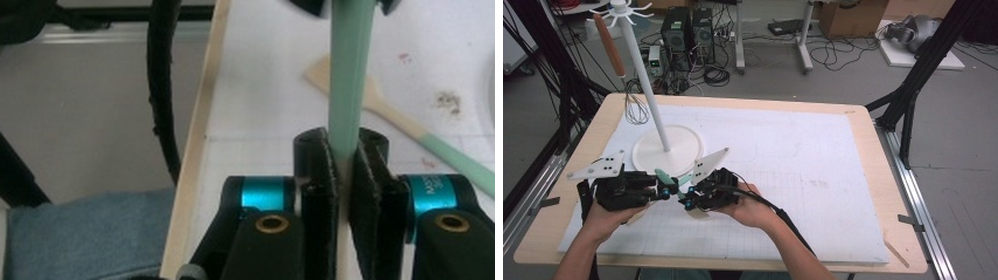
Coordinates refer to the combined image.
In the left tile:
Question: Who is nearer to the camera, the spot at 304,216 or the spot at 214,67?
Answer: the spot at 304,216

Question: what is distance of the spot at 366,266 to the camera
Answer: 8.5 cm

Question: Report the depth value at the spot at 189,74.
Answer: 123.1 cm

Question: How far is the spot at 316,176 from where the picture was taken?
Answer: 8.3 cm

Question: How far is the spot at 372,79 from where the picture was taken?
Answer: 28.0 cm

